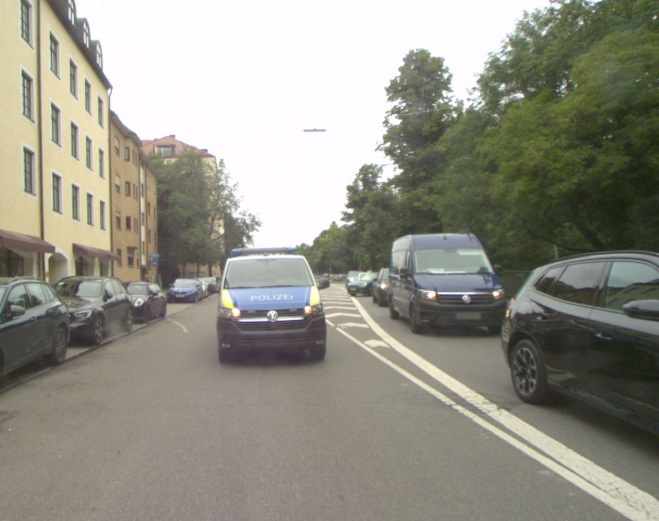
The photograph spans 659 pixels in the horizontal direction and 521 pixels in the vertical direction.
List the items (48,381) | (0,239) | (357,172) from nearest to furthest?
(48,381) → (0,239) → (357,172)

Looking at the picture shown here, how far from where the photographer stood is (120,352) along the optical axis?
1039 cm

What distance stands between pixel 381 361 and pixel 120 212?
100 feet

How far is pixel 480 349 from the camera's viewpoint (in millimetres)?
10705

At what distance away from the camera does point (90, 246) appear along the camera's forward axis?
86.5 ft

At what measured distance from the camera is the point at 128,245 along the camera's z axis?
36356 mm

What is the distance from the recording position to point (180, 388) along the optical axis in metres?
6.94

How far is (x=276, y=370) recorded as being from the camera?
8196mm

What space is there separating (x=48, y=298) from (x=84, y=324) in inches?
85.7

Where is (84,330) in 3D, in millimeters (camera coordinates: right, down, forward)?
(-5533, 1562, 9998)

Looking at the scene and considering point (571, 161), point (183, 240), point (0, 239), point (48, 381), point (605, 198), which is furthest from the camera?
point (183, 240)

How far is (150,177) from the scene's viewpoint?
4783 centimetres

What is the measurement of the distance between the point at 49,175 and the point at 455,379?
20.4m

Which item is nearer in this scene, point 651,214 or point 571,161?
point 571,161

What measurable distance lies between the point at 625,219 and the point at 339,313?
13.8 m

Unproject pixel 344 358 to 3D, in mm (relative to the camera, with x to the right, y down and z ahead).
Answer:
(194, 1890, 9490)

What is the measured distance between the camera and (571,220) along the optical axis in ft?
92.9

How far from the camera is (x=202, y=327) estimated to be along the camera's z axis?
1527cm

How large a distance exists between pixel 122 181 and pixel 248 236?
28.0 m

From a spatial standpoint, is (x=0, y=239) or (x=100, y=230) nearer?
(x=0, y=239)

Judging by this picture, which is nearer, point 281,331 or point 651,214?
point 281,331

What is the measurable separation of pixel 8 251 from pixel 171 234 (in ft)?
145

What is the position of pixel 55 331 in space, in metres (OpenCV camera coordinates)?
(-4.88, 1.24, 7.80)
